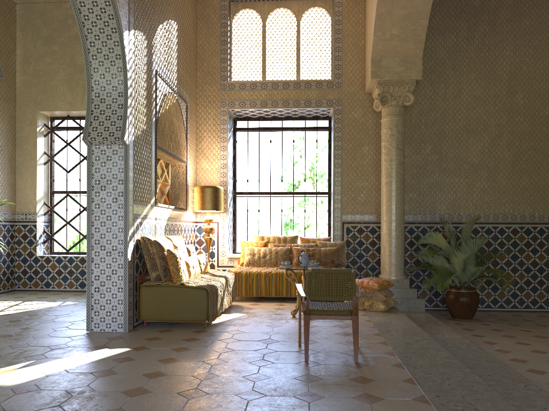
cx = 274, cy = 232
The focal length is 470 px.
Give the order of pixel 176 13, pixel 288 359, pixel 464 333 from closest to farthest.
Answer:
pixel 288 359 → pixel 464 333 → pixel 176 13

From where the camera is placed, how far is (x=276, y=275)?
11.3 m

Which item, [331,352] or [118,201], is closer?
[331,352]

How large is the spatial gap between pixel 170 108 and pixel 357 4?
598 centimetres

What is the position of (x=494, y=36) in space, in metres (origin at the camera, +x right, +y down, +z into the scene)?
(5.70, -5.07, 12.30)

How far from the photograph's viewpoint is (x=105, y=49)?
25.2 feet

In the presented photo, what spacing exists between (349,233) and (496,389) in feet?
23.5

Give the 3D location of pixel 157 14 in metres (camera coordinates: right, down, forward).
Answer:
(-2.31, -4.32, 9.41)

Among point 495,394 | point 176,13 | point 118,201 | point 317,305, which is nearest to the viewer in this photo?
point 495,394

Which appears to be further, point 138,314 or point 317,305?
point 138,314

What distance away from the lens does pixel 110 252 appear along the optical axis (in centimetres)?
784

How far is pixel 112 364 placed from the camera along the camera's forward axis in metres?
5.99

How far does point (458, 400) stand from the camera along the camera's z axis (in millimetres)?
4761

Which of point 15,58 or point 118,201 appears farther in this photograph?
point 15,58

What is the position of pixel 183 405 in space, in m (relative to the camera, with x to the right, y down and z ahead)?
(-0.88, 1.68, 4.58)

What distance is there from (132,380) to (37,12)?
1201 cm

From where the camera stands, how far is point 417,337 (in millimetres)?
7615

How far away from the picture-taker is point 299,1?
12.9m

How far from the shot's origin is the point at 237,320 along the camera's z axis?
894 centimetres

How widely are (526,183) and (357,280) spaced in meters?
5.54

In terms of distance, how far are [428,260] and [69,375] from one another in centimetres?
823

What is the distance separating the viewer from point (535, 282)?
40.1ft

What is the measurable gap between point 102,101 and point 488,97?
9.59 meters
